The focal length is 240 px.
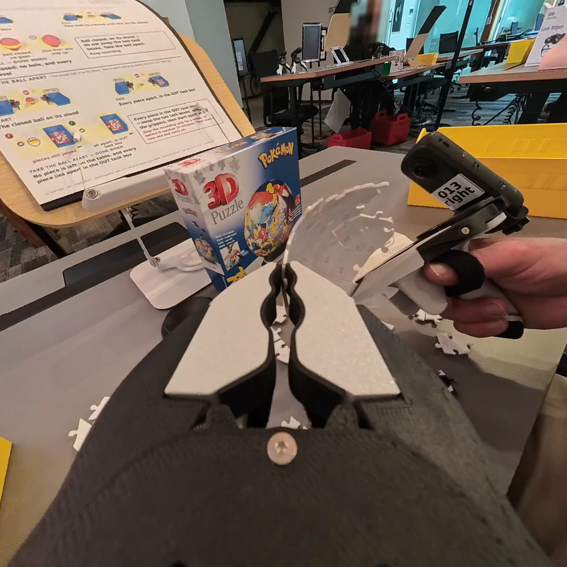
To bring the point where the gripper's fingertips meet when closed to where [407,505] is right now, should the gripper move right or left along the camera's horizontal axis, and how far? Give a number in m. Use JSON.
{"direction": "right", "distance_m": 0.021}

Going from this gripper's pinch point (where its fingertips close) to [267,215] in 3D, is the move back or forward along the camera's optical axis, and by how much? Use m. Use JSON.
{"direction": "forward", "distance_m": 0.222}

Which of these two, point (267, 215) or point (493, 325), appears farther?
point (267, 215)

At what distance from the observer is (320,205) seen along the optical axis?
0.145 metres

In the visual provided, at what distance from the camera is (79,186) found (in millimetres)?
285

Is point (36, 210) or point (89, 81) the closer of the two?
point (36, 210)

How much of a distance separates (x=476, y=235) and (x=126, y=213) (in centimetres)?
40.0

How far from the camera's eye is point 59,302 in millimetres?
424

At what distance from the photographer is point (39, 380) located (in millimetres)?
308

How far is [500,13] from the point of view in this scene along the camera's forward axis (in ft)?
14.822

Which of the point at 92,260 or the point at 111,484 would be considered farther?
the point at 92,260

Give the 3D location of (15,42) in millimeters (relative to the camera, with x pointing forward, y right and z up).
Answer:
(292, -330, 296)

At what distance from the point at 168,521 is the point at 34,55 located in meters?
0.504

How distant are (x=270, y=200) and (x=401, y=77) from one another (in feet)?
11.888

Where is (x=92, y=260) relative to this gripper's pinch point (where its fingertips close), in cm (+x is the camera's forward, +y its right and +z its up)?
(37.2, -41.3, 3.9)

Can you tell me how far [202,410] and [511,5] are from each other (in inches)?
318.58

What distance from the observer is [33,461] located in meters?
0.240

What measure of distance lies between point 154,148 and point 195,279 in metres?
0.203

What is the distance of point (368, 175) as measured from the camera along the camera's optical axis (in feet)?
2.204

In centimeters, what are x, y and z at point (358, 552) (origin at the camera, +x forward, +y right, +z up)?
(3.7, 1.2, -4.2)

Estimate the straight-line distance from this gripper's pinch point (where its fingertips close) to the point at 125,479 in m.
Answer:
0.113

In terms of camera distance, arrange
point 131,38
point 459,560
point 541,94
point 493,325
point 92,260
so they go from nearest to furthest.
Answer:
point 459,560, point 493,325, point 131,38, point 92,260, point 541,94

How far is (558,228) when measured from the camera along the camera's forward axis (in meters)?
0.405

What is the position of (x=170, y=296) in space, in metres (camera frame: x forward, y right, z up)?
(0.395, -0.188, -0.022)

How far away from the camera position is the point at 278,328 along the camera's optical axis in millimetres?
320

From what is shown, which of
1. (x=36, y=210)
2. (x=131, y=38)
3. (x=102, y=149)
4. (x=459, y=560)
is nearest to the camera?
(x=459, y=560)
